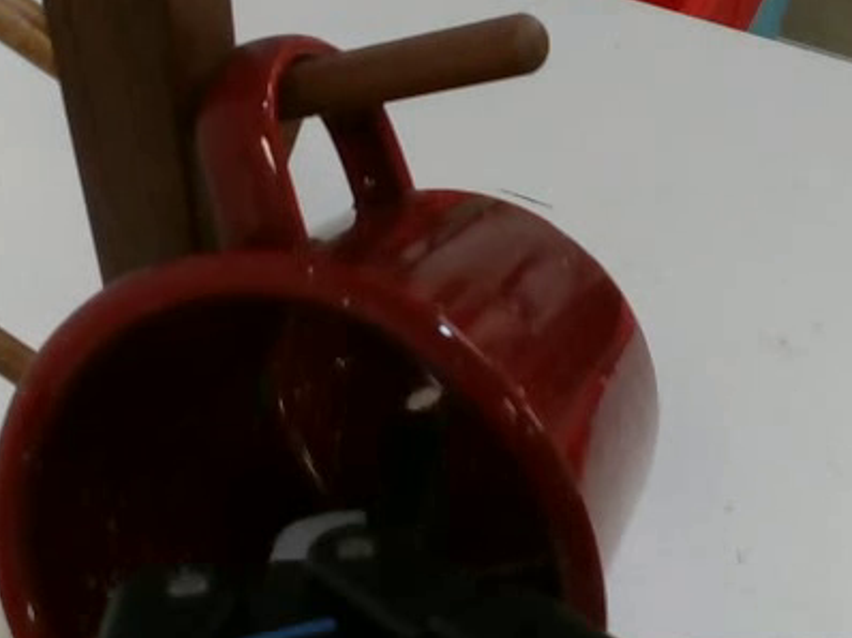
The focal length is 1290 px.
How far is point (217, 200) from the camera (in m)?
0.202
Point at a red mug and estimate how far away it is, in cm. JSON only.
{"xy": [215, 401], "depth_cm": 25.3}
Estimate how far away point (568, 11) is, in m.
0.696
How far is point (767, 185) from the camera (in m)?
0.612
